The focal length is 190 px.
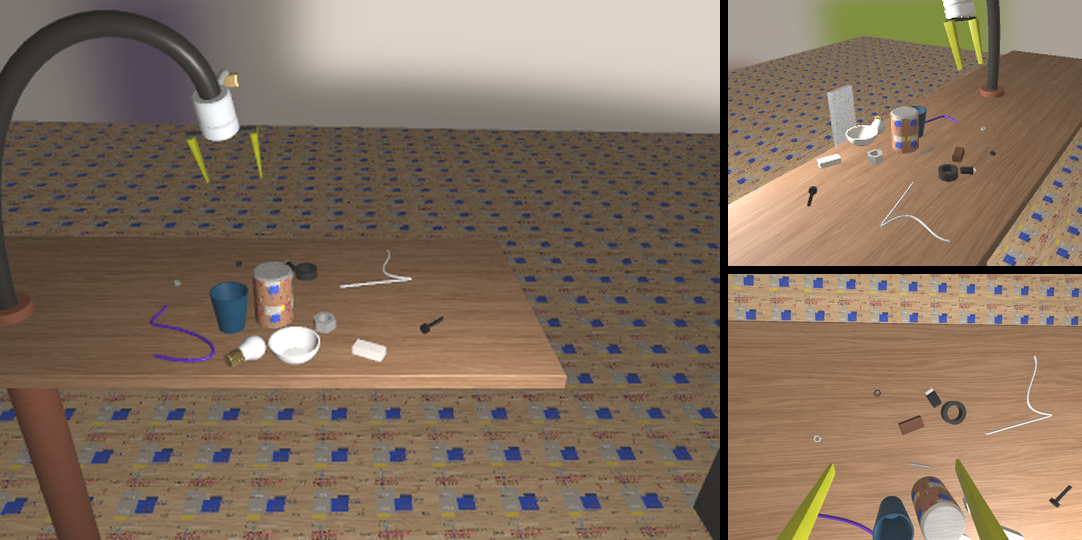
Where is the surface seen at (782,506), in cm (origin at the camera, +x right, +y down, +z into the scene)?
(-23.9, 19.4, 38.0)

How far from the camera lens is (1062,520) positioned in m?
0.455

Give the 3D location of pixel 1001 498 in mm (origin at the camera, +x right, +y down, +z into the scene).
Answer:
(216, 205, 434)

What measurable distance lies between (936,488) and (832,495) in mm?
209

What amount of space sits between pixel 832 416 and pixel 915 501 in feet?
0.748

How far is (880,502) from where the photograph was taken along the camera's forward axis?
1.322ft

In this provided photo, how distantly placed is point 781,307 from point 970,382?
53.06 inches

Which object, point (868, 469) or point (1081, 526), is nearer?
point (868, 469)

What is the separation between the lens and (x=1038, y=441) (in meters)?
0.437

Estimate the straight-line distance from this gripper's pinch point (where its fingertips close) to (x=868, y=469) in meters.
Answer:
0.252

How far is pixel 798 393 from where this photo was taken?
373 mm

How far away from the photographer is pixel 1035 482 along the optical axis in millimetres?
442

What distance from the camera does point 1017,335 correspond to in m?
0.418

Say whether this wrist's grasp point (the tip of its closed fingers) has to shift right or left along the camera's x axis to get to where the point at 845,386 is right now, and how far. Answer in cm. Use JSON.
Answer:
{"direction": "left", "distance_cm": 10.9}

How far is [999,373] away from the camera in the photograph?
16.47 inches

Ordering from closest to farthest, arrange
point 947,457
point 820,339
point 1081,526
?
point 820,339 → point 947,457 → point 1081,526

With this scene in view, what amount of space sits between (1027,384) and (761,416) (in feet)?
1.798

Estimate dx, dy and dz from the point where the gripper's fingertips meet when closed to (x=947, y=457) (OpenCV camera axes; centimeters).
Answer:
(9.9, 5.8, 24.9)

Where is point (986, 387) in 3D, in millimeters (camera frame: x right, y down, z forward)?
(174, -41, 416)

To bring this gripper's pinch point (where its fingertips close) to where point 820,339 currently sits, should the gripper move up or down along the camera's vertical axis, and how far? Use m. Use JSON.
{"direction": "up", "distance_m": 0.179}

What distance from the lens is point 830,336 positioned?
1.228 feet

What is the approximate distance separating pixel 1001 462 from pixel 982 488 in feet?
0.232

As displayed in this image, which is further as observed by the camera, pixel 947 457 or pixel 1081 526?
pixel 1081 526

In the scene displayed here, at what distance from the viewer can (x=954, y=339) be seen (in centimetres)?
40.3

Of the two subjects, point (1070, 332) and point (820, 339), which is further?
point (1070, 332)

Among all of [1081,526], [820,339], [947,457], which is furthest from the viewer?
[1081,526]

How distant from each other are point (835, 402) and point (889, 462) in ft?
0.540
